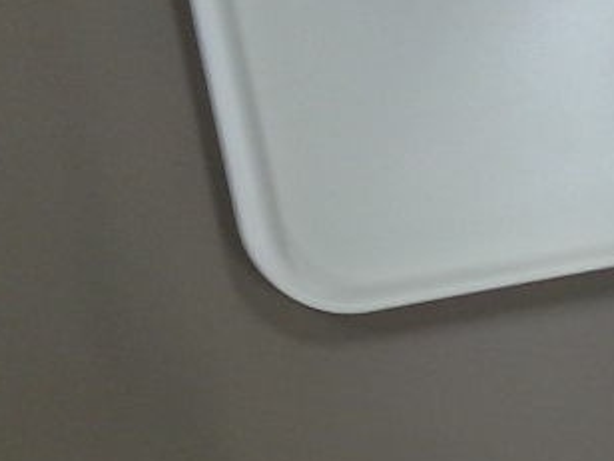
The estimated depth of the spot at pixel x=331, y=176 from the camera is 33.1 cm.
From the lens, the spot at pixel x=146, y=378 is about 30.8 cm away.
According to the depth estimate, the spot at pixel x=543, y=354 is 31.4 cm from the camera.
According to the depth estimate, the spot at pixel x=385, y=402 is 30.7 cm from the camera.
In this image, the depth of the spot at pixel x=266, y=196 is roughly 32.7 cm.
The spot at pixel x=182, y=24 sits 34.8 cm from the camera.
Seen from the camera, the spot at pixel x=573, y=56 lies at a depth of 35.0 cm.
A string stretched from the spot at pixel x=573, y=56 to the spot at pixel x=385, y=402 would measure 15.0 cm.
